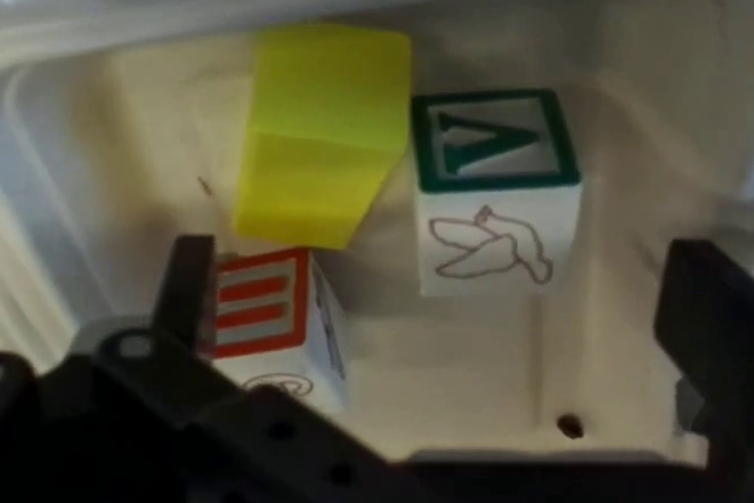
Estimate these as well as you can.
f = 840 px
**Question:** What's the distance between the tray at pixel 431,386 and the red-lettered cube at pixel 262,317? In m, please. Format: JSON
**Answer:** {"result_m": 0.082}

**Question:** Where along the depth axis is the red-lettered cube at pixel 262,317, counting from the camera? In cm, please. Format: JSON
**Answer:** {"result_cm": 19.7}

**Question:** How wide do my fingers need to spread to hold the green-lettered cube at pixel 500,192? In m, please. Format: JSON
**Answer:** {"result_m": 0.031}

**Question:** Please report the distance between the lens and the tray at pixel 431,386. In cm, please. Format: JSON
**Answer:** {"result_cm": 25.5}

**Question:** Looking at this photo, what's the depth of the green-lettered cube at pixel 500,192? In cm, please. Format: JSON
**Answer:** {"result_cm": 16.1}

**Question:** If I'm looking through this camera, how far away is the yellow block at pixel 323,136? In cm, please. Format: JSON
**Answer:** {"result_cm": 16.3}

